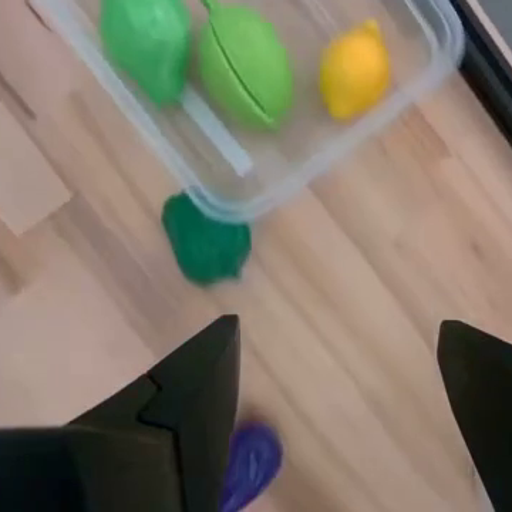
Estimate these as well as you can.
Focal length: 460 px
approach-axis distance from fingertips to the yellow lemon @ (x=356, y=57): 19.4 cm
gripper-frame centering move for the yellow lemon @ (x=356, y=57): right: 2.5 cm, up: 7.2 cm
